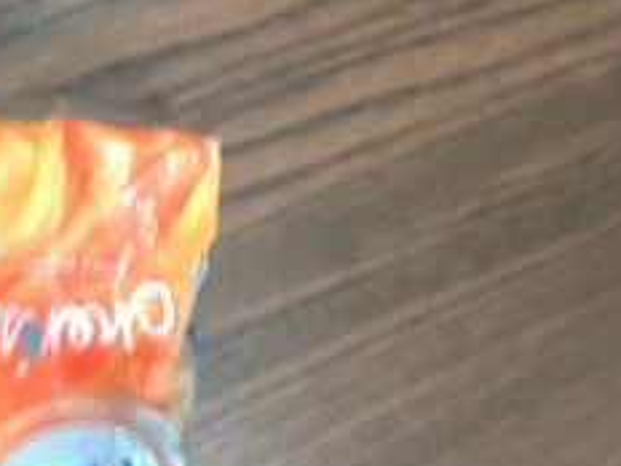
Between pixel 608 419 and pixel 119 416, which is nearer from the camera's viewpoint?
pixel 119 416

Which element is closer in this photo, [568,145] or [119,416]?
[119,416]

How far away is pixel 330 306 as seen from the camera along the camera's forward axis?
197 millimetres

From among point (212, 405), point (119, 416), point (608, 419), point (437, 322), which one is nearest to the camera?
point (119, 416)

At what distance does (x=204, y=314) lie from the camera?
7.15 inches

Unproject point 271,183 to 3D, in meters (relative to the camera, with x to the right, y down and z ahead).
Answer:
(-0.009, -0.010, 0.182)

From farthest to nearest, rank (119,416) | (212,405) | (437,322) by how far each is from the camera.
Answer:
(437,322) → (212,405) → (119,416)

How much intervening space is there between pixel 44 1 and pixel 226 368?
3.35 inches

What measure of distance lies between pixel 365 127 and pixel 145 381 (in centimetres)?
7.5

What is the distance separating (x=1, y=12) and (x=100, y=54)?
2.0cm

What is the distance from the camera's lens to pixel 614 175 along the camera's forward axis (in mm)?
229

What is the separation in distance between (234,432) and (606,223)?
10.9 cm

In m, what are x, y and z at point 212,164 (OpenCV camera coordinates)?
(-0.017, -0.012, 0.149)

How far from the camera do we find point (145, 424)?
5.89 inches

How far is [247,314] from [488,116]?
0.235 feet

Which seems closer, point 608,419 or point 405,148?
point 405,148

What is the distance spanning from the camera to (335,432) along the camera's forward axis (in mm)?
207

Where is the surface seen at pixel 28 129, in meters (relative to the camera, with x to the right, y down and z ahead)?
(-0.044, -0.016, 0.131)

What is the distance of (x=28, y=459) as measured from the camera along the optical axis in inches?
5.41

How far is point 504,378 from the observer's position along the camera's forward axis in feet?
0.750

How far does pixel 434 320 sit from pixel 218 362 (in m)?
0.056

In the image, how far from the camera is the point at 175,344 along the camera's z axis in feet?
0.504

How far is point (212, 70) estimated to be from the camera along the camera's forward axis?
17.0cm
